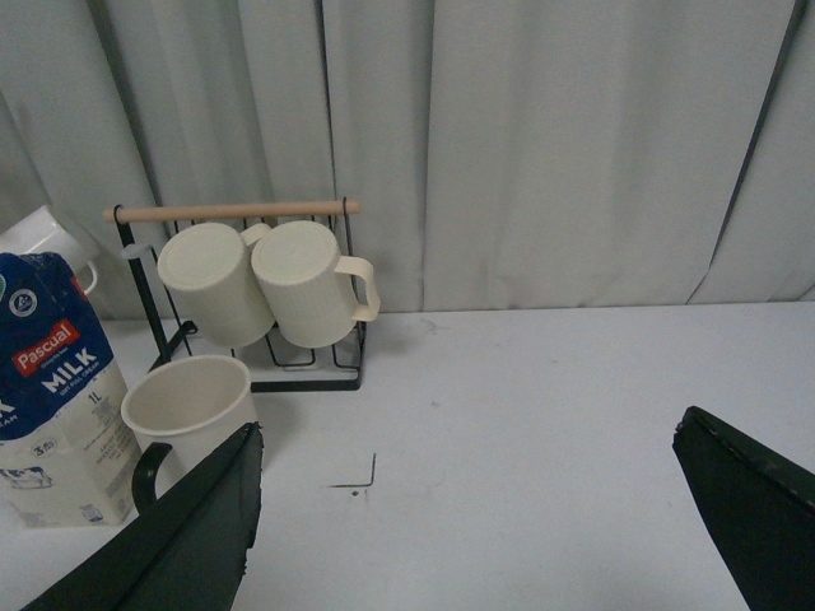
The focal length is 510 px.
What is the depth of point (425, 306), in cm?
64.9
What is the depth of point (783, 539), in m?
0.074
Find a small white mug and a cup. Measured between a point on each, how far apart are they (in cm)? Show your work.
Small white mug: pixel (191, 401), depth ≈ 43.9 cm
Cup: pixel (303, 274), depth ≈ 42.2 cm
Difference in the image plane ≈ 14.9 cm
Depth difference = 43.9 - 42.2 = 1.7 cm
Distance = sqrt(difference in the image plane^2 + depth difference^2) = sqrt(14.9^2 + 1.7^2) = 15.0 cm
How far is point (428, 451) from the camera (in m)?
0.452
